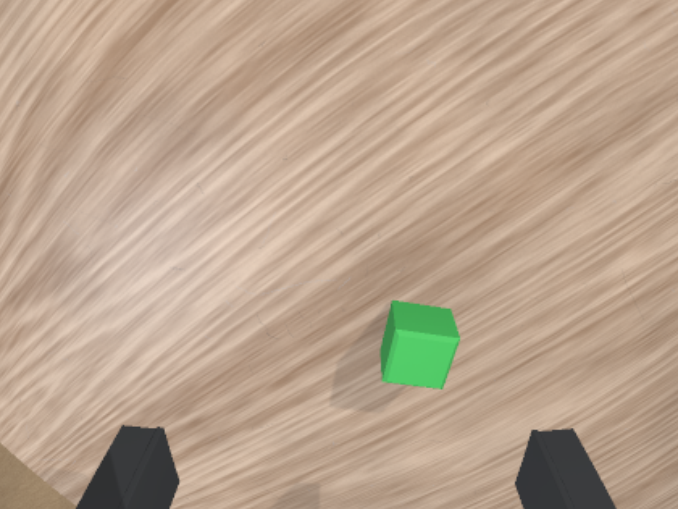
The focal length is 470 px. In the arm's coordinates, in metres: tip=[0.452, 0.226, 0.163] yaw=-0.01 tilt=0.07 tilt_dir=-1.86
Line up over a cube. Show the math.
Cube: at (418, 344)
Where the gripper would land: (352, 311)
Offset right in the picture ~ 0.023 m
Offset up in the picture ~ 0.001 m
Picture right, in the arm's axes = (cos(yaw), sin(yaw)) = (cos(-0.01), sin(-0.01)) = (1.000, -0.010)
Picture up, in the arm's axes = (-sin(yaw), cos(yaw)) = (0.010, 1.000)
Move = offset right * picture right + offset up * picture up = 0.023 * (1.000, -0.010) + 0.001 * (0.010, 1.000) = (0.023, 0.001) m
Target = tip + move = (0.452, 0.226) + (0.023, 0.001) = (0.475, 0.227) m
Distance to move = sqrt(0.023**2 + 0.001**2) = 0.023 m
Lined up before moving (within 0.02 m)? 0.023 >= 0.02, so no
